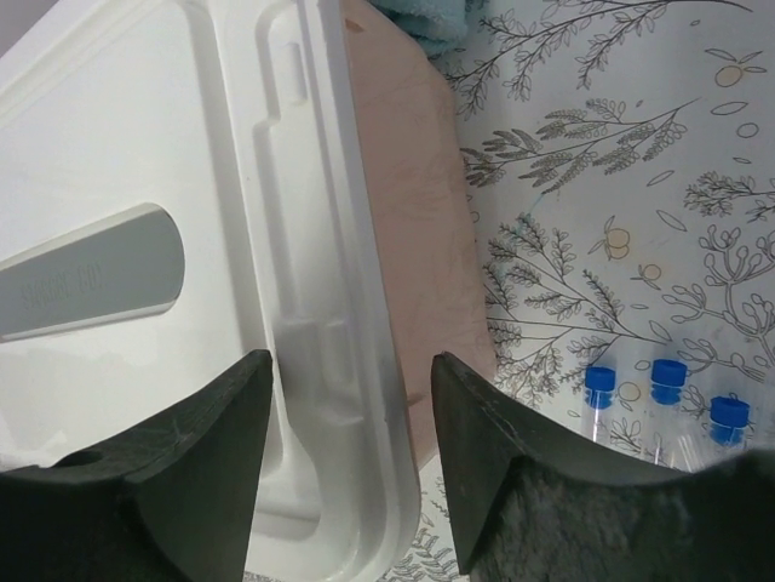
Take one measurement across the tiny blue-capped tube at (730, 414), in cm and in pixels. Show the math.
Real span ~ 2.0 cm
Endpoints: (730, 397), (730, 446)
Span in the image = 446 - 397 = 49 px
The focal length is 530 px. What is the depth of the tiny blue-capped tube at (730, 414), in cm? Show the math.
Distance = focal length * real span / span in the image = 530 * 2.0 / 49 = 21.6 cm
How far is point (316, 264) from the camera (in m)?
0.139
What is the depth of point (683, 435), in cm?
22.5
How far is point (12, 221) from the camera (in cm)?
23.2
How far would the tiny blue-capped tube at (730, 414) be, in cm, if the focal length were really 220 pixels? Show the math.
Distance = focal length * real span / span in the image = 220 * 2.0 / 49 = 9.0 cm
